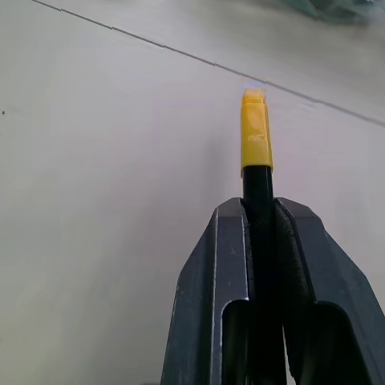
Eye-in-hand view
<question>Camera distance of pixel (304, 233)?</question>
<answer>6.8 centimeters</answer>
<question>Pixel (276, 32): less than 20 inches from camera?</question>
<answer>yes</answer>
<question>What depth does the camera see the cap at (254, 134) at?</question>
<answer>10.1 centimeters</answer>
